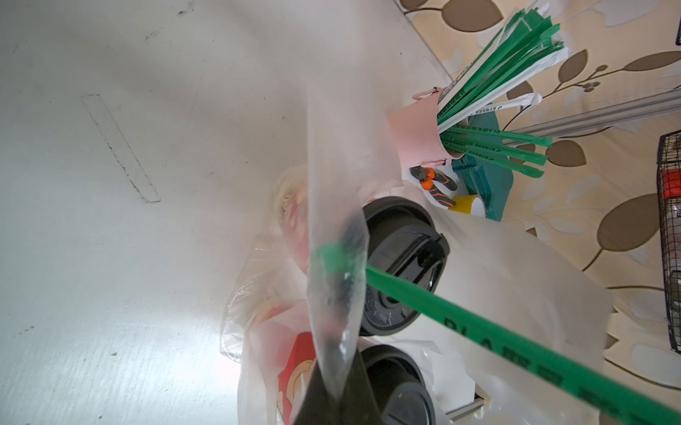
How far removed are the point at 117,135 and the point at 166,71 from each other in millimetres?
71

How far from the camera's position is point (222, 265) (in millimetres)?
245

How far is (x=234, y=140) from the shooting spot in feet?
0.836

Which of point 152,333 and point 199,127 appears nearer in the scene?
point 152,333

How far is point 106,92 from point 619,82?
888 mm

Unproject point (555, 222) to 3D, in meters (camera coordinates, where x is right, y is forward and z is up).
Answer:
(0.576, 0.631, -0.025)

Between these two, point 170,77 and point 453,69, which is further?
point 453,69

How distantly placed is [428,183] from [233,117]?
364 mm

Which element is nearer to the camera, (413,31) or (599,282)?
(413,31)

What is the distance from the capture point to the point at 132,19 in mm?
206

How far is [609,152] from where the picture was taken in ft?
1.923

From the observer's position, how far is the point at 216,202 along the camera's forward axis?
0.797ft

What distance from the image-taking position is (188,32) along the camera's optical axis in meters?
0.232

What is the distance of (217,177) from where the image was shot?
24.4 centimetres

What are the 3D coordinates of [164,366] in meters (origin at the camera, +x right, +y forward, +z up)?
(-0.158, 0.213, -0.130)

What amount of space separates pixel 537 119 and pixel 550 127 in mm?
41

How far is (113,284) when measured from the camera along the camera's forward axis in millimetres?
194
